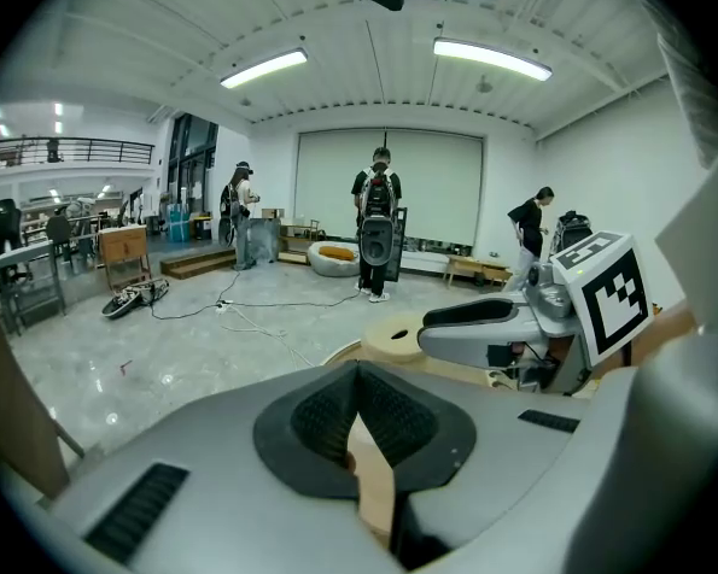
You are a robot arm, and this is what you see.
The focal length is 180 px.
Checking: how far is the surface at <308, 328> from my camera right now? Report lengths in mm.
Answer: 1385 mm
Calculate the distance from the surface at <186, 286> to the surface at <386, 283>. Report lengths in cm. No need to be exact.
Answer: 271 cm
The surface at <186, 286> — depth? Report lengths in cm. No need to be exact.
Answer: 177 cm
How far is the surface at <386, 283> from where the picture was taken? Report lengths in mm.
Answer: 2611 mm
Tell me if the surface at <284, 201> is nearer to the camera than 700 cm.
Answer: yep
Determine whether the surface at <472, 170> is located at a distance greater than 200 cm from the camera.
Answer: yep
